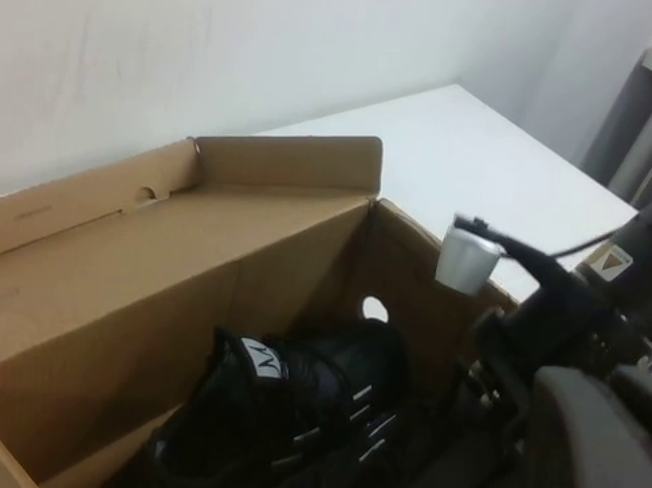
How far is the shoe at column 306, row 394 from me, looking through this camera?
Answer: ~0.480 meters
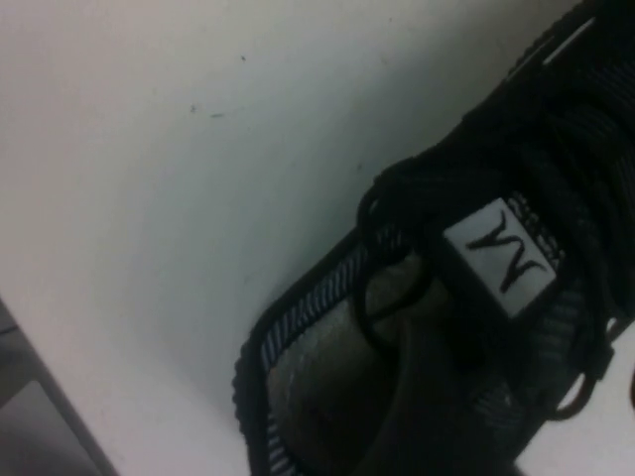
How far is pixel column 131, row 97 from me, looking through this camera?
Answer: ~0.279 meters
